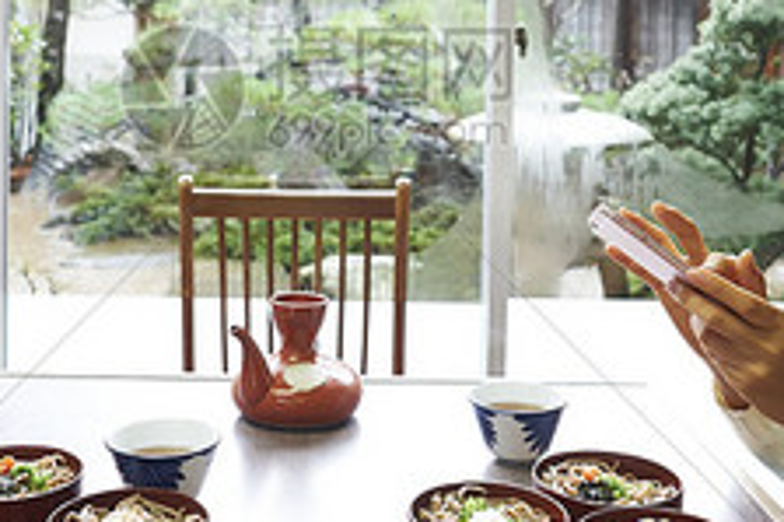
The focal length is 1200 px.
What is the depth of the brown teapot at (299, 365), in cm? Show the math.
Edges: (297, 291), (297, 432)
Physical size ≈ 16.8 cm
Apparent size = 432 − 291 = 141 px
Distance from the camera = focal length × physical size / apparent size = 1200 × 16.8 / 141 = 143.0 cm
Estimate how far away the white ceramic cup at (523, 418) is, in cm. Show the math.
Edges: (469, 402), (565, 402)
Physical size ≈ 10.7 cm
Apparent size = 565 − 469 = 96 px
Distance from the camera = focal length × physical size / apparent size = 1200 × 10.7 / 96 = 133.8 cm
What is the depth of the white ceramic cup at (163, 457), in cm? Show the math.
Edges: (104, 443), (214, 459)
Physical size ≈ 10.7 cm
Apparent size = √((214 − 104)² + (459 − 443)²) = 111 px
Distance from the camera = focal length × physical size / apparent size = 1200 × 10.7 / 111 = 115.7 cm
